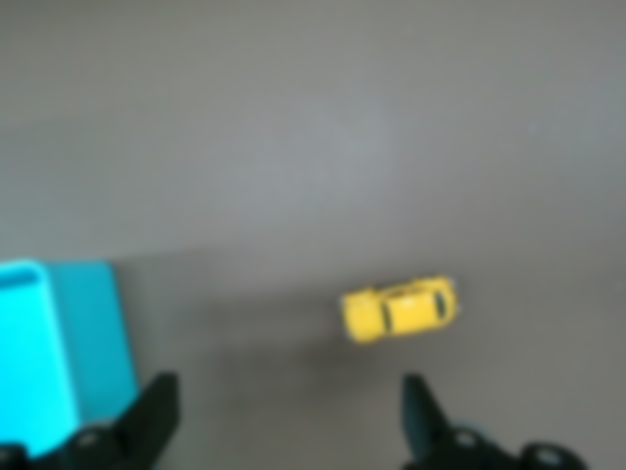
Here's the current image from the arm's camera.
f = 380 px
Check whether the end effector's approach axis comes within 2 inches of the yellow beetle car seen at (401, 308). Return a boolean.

False

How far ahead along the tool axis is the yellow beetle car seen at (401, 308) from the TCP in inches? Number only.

6.8

